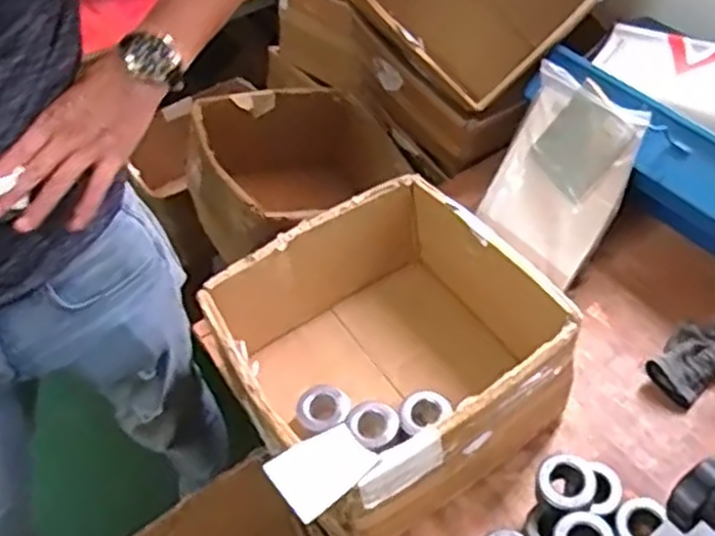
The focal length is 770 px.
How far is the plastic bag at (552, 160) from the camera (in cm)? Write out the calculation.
Opposite edges: (596, 84), (522, 255)
Real size ~ 26.0 cm
Apparent size = sqrt((596 - 522)**2 + (255 - 84)**2) = 186 px
Distance = focal length * real size / apparent size = 770 * 26.0 / 186 = 107.6 cm
